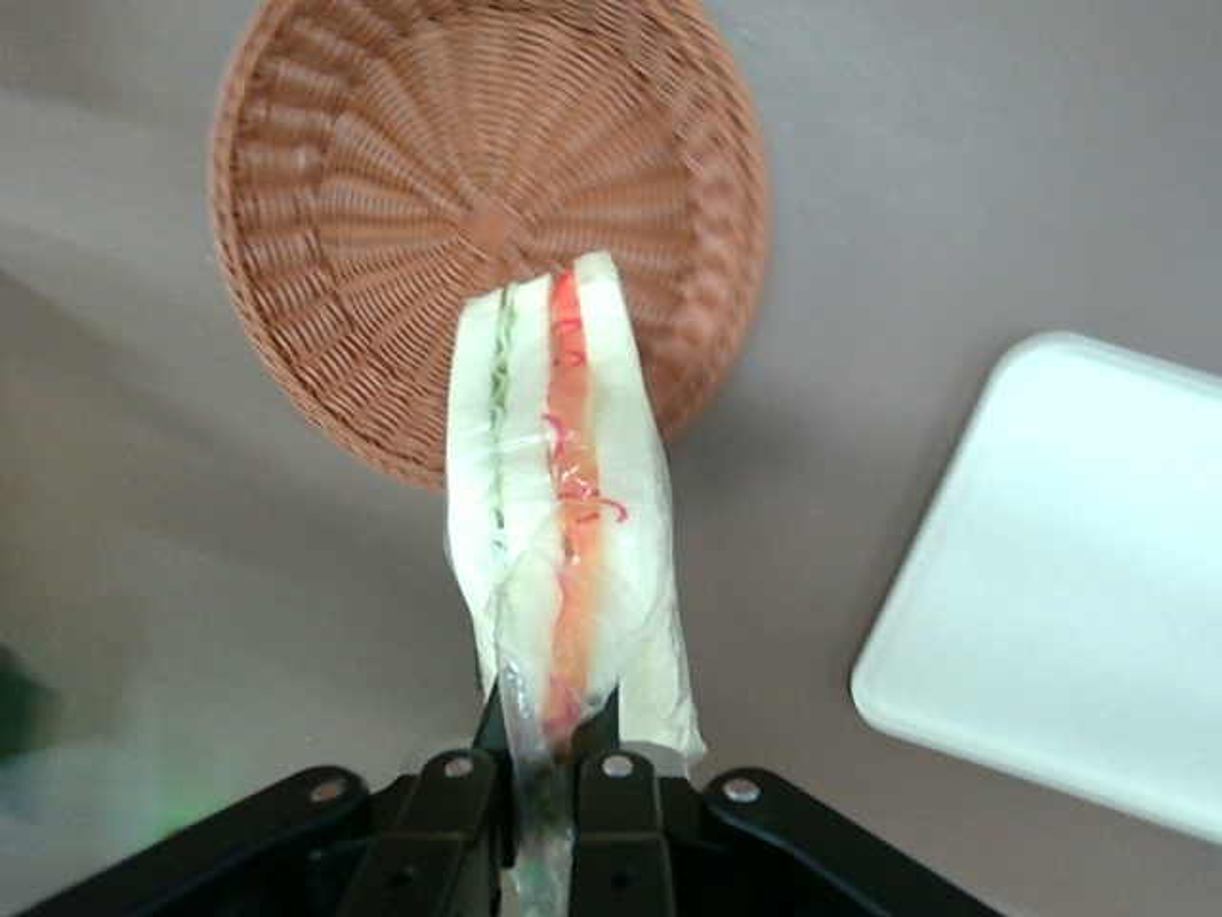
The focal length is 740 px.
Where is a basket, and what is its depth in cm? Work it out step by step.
Position in the image: (417, 153)
Endpoints: (218, 245), (766, 245)
Apparent span = 766 - 218 = 548 px
Real span: about 29.0 cm
Depth = focal length * real span / apparent span = 740 * 29.0 / 548 = 39.2 cm
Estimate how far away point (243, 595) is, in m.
0.534
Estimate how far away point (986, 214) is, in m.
0.388
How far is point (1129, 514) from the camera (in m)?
0.425
